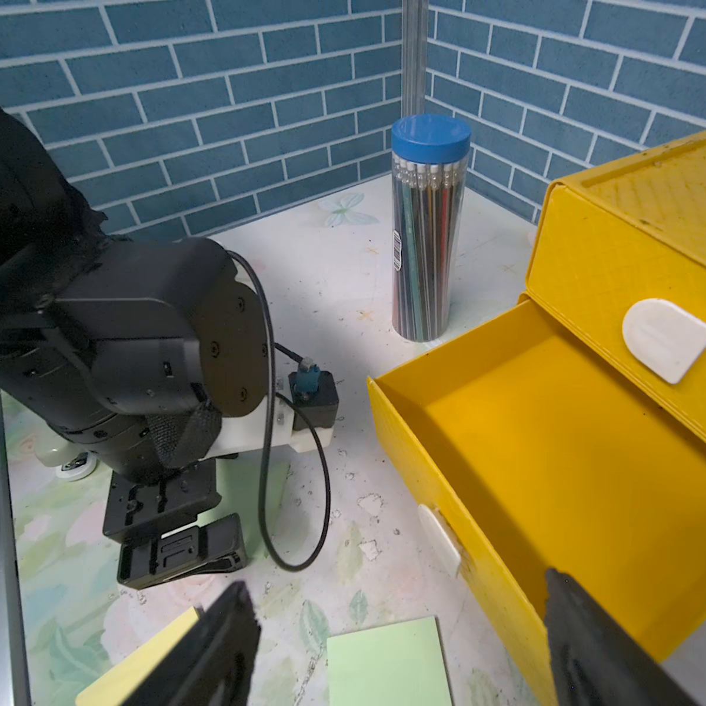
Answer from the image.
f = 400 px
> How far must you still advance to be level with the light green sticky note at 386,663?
Roughly 9 cm
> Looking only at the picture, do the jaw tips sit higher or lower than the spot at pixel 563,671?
Higher
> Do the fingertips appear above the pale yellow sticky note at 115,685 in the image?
Yes
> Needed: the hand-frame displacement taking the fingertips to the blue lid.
Right by 2 cm, up by 10 cm, forward by 30 cm
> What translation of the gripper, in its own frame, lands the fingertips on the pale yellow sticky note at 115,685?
Left by 18 cm, down by 20 cm, forward by 8 cm
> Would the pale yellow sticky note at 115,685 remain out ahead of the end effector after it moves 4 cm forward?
Yes
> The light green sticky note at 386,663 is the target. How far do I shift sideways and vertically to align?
Left by 1 cm, down by 20 cm
